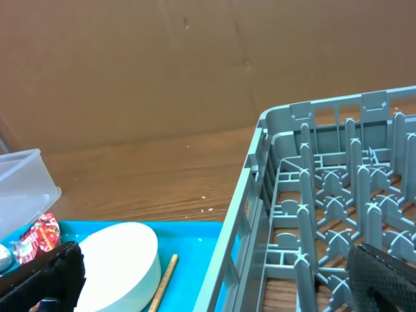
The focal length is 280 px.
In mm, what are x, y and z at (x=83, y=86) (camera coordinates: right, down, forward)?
(-317, -179, 723)

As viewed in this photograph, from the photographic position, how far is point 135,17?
23.26 inches

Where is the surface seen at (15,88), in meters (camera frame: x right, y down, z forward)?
(-0.547, -0.194, 0.805)

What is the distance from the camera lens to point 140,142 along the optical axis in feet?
2.43

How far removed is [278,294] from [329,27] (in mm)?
459

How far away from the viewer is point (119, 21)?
0.61 m

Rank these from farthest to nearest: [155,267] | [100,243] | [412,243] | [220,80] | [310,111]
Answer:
[220,80] > [310,111] > [100,243] > [155,267] > [412,243]

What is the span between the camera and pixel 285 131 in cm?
41.8

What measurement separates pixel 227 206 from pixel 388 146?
241mm

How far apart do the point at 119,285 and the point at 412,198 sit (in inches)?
12.72

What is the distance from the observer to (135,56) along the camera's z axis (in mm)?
635

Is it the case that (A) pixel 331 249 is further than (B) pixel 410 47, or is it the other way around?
(B) pixel 410 47

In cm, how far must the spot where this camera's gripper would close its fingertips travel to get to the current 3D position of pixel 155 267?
21.9

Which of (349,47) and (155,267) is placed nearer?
(155,267)

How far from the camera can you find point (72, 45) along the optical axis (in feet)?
2.21

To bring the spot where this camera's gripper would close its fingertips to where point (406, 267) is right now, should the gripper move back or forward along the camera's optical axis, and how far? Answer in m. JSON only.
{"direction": "back", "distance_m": 0.024}

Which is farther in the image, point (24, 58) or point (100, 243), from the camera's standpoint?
point (24, 58)

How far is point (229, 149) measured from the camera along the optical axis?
56.2cm

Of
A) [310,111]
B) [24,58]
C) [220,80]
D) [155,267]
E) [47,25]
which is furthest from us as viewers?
[24,58]

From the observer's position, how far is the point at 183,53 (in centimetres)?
60.0

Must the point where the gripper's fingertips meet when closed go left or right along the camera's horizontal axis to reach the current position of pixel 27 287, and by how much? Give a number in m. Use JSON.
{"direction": "left", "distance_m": 0.046}

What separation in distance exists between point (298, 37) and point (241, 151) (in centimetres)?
23.9

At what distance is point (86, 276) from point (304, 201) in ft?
0.79

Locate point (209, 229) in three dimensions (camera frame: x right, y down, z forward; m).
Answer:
(0.002, 0.093, 0.353)

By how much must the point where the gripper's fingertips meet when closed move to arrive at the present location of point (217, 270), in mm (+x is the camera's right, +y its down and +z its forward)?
(4, 40, 88)

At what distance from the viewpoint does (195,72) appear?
0.61 meters

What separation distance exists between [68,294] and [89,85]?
714 millimetres
